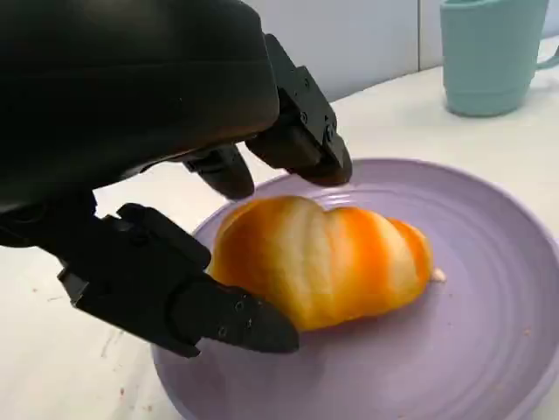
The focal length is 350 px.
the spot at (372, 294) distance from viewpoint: 137 mm
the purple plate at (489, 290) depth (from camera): 155 mm
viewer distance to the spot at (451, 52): 278 mm
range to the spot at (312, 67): 422 mm
